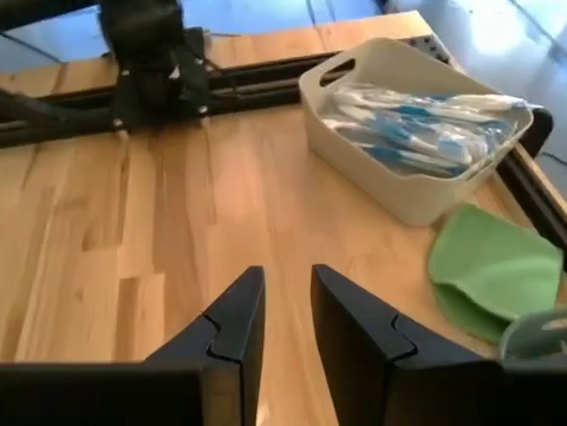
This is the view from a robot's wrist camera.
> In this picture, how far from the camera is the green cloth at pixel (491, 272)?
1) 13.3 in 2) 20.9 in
1) 13.3 in
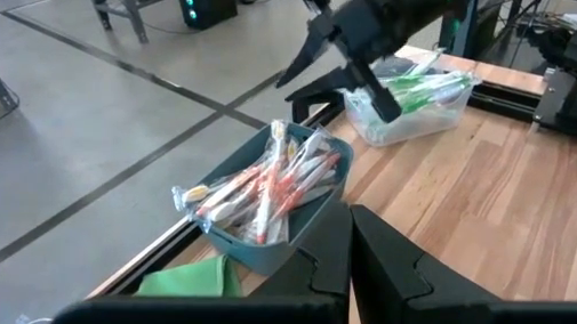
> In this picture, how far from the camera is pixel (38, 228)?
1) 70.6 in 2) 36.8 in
1) 70.6 in
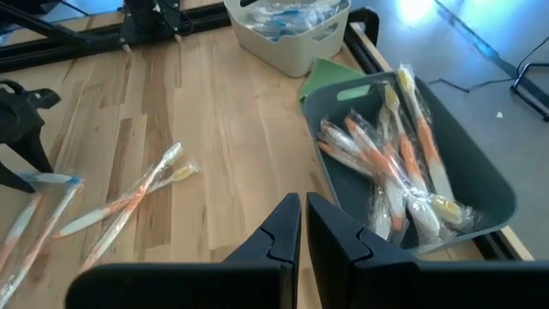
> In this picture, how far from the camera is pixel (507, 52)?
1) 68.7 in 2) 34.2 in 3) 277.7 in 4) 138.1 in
1) 68.7 in
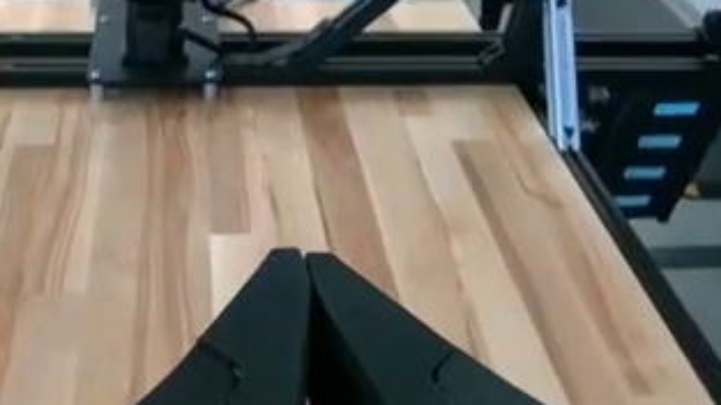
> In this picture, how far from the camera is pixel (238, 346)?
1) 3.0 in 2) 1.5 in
1) 3.0 in
